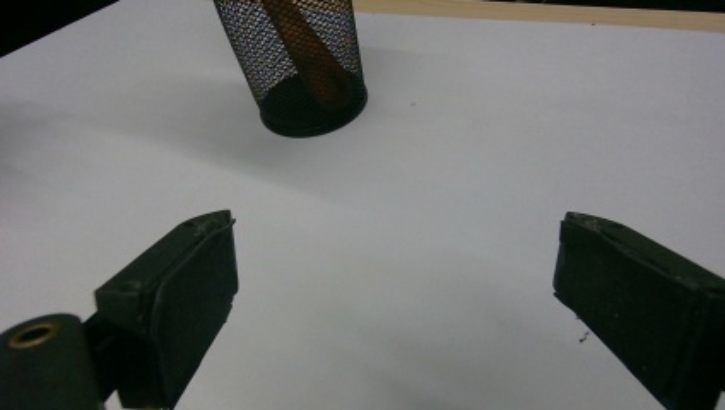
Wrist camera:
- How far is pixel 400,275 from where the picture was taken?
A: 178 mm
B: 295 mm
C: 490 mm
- A
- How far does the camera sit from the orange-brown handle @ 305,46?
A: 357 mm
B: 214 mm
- B
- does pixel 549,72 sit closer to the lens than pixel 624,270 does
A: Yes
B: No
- B
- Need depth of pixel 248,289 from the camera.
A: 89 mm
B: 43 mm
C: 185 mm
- C
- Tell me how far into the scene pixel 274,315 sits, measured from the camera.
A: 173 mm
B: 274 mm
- A
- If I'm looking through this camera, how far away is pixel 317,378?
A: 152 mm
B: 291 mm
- A
